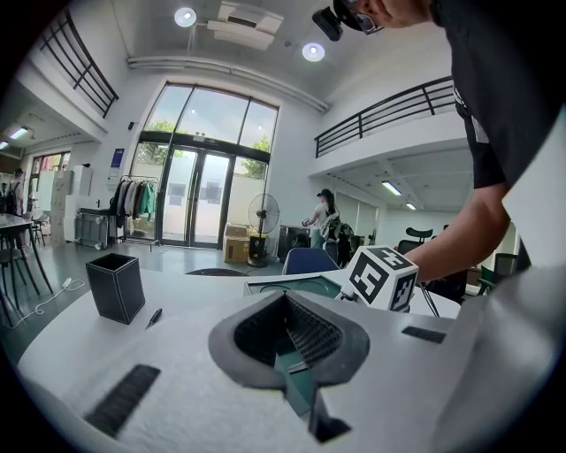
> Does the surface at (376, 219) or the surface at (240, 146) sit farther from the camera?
The surface at (376, 219)
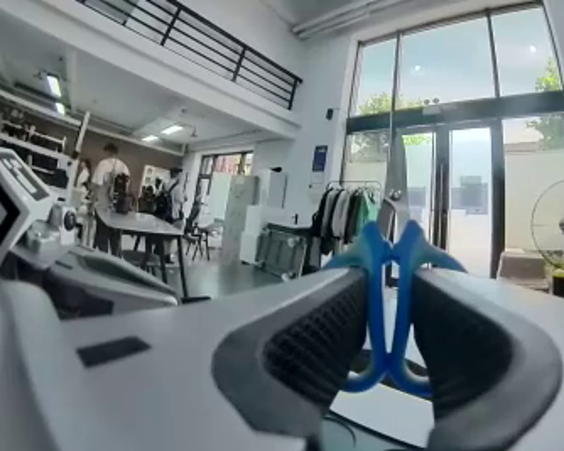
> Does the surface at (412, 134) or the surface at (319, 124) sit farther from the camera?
The surface at (319, 124)
